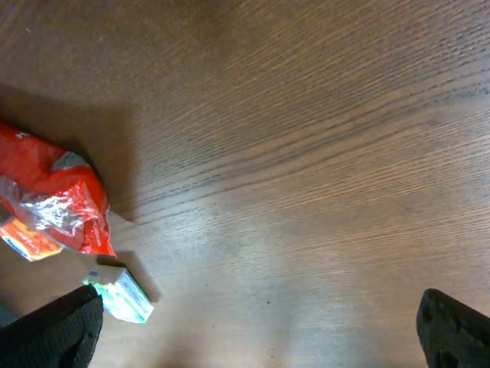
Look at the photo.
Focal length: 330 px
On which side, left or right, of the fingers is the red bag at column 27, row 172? left
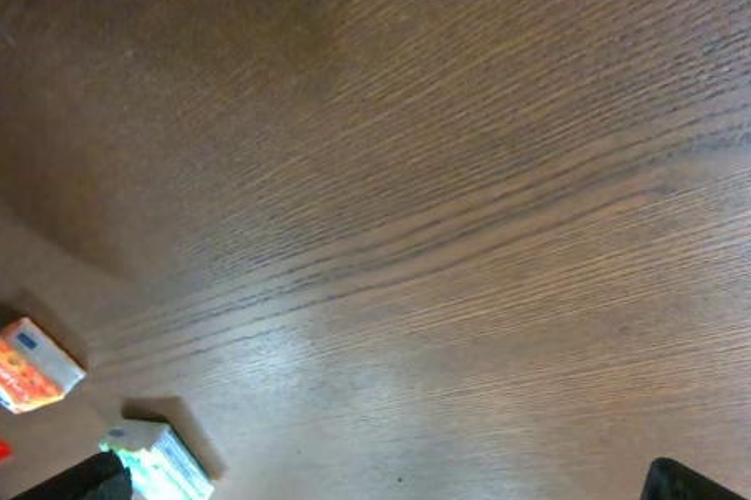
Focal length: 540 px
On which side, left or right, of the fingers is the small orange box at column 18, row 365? left
